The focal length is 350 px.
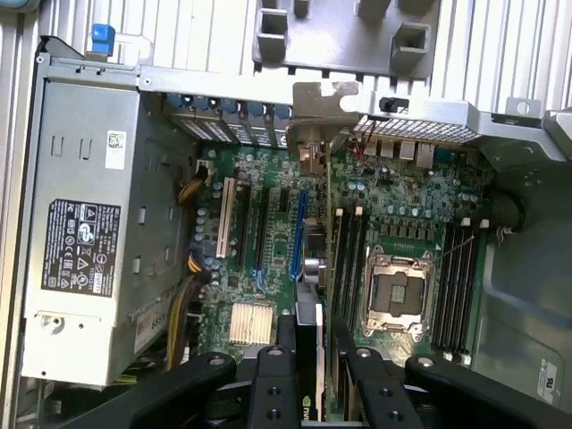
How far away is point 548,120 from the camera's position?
244 mm

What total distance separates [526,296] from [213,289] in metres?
0.308

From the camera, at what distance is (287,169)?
1.259 ft

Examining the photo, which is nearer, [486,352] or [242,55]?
[486,352]

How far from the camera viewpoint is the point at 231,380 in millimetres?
106

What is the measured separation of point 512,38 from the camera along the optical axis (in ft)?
1.307

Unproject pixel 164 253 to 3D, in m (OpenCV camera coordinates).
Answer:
(-0.114, 0.033, 0.327)

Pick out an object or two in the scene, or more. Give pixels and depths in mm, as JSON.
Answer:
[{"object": "gpu", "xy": [308, 313], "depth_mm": 146}]

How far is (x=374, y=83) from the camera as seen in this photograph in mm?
402

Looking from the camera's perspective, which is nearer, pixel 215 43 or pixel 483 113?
pixel 483 113

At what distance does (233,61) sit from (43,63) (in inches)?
8.24

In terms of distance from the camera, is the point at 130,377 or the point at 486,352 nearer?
the point at 130,377

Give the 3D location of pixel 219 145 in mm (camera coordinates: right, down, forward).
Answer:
(-73, -79, 383)

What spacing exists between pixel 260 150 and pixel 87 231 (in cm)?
19.6

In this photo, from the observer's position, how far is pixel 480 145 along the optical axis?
332mm

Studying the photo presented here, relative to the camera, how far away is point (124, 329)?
0.265 metres

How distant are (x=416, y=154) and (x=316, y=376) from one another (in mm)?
280

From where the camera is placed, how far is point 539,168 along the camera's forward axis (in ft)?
0.946
